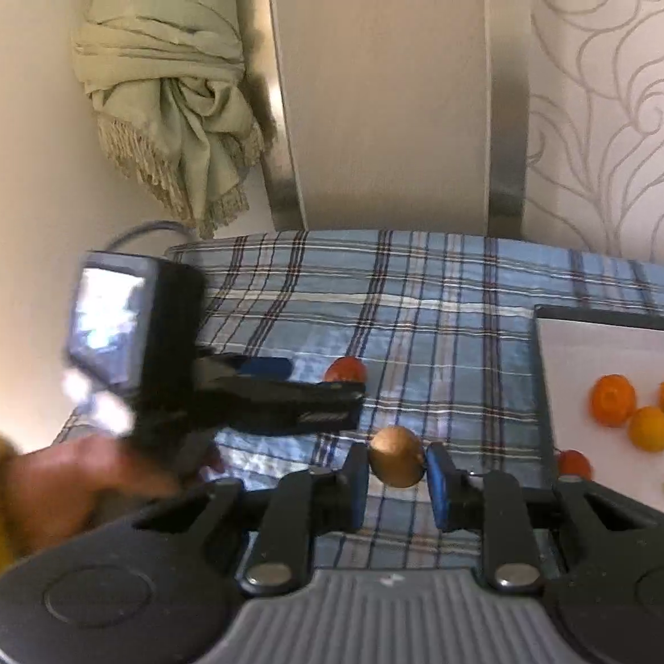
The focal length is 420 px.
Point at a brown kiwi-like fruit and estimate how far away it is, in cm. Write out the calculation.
Position in the image: (395, 450)
Edge pixels: (396, 425), (396, 487)
Size in the image = 487 - 425 = 62 px
Physical size ≈ 2.0 cm
Distance from the camera = focal length × physical size / size in the image = 420 × 2.0 / 62 = 13.5 cm
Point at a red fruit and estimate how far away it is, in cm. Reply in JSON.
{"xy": [572, 463], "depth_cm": 25.0}
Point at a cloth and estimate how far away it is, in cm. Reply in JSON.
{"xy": [161, 67], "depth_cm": 37.4}
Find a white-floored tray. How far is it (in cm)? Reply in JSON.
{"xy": [581, 345], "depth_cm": 36.5}
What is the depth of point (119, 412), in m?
0.14
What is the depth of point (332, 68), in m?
0.48
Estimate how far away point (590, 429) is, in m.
0.30
